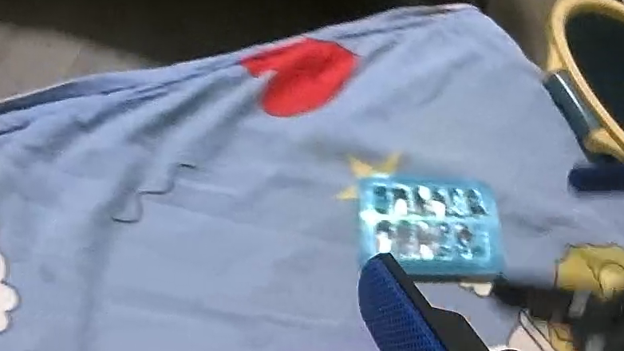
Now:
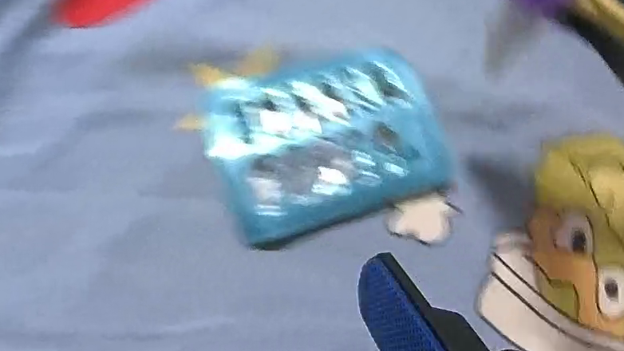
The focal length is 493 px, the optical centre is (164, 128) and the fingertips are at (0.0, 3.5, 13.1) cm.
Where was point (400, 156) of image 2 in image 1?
[470, 250]
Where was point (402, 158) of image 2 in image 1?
[471, 251]
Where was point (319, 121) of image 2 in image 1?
[426, 212]
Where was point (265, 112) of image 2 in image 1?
[399, 199]
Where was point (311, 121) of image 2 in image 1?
[421, 211]
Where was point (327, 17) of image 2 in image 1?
[439, 142]
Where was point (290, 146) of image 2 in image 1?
[404, 221]
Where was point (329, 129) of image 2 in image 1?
[429, 219]
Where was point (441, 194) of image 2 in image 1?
[492, 281]
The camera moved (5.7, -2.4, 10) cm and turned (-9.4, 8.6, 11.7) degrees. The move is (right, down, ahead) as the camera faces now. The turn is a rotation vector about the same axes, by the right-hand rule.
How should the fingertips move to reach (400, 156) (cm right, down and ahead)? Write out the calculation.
Same point in image 1: (470, 250)
Lens distortion: too large to triangulate
Estimated depth ≈ 18.6 cm
Right of the camera ≈ 9.7 cm
Down from the camera ≈ 1.2 cm
Offset = (right, down, depth) − fingertips = (9.7, 1.2, 18.6) − (0.0, 3.5, 13.1) = (9.7, -2.3, 5.5) cm
Between the fingers? no
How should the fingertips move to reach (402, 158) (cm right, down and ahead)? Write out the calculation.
Same point in image 1: (471, 251)
Lens distortion: too large to triangulate
Estimated depth ≈ 18.6 cm
Right of the camera ≈ 9.8 cm
Down from the camera ≈ 1.2 cm
Offset = (right, down, depth) − fingertips = (9.8, 1.2, 18.6) − (0.0, 3.5, 13.1) = (9.8, -2.3, 5.5) cm
Between the fingers? no
